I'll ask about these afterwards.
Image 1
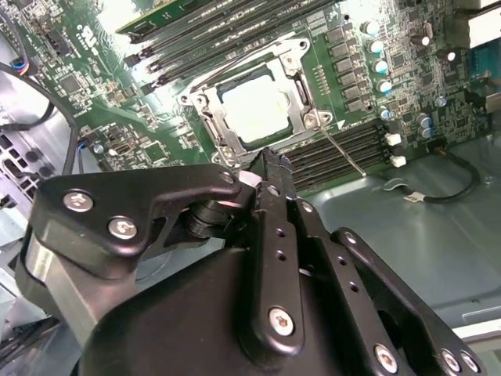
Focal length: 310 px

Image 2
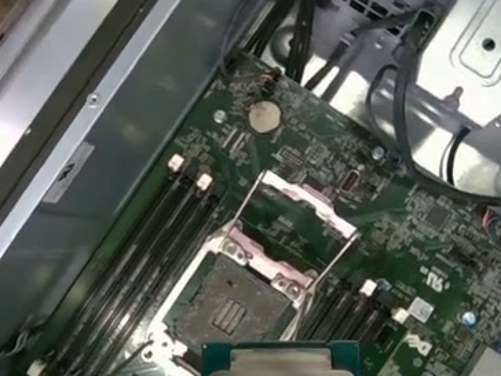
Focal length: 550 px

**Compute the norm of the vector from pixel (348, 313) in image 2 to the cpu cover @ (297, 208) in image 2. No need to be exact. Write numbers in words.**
seventy millimetres

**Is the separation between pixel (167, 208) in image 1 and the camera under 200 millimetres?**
yes

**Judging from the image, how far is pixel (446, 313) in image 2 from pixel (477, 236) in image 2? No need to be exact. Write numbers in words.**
fifty-one millimetres

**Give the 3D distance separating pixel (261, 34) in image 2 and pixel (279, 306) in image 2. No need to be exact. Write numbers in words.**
one hundred seventy-seven millimetres

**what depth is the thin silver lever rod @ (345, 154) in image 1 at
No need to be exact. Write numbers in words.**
two hundred fifty-two millimetres

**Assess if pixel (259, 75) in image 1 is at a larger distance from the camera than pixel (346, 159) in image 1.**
no

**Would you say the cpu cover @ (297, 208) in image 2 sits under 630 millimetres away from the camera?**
yes

